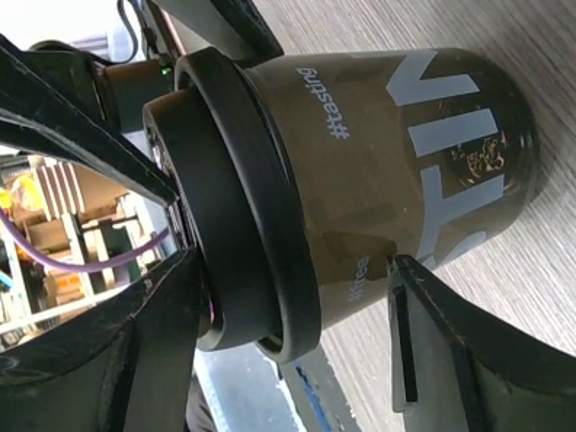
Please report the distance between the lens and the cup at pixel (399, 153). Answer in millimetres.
138 mm

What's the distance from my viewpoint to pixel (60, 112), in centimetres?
13.1 cm

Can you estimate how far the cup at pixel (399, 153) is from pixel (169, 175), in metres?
0.057 m

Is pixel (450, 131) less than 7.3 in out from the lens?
yes

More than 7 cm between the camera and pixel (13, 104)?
yes

